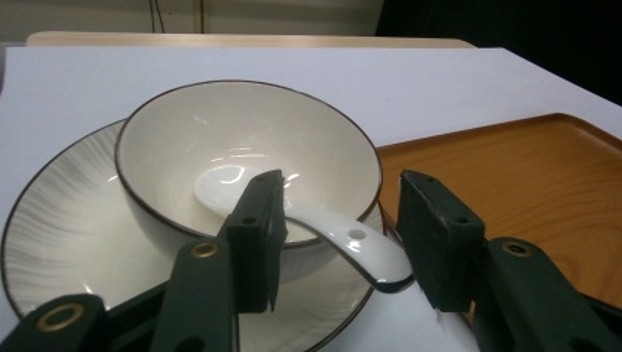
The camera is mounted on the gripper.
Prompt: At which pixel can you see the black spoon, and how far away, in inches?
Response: I can't answer that: there isn't a black spoon in the photo.

Prompt: Camera distance of pixel <134, 40>, in inches?
Response: By my estimate, pixel <134, 40> is 15.8 in from the camera.

Prompt: Let me know the depth of pixel <137, 35>. Give it in inches.
Response: The image puts pixel <137, 35> at a depth of 16.2 in.

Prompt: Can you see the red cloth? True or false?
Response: False

Prompt: At which pixel can you see the spoon, and how far away, in inches?
Response: <323, 232>, 3.6 in

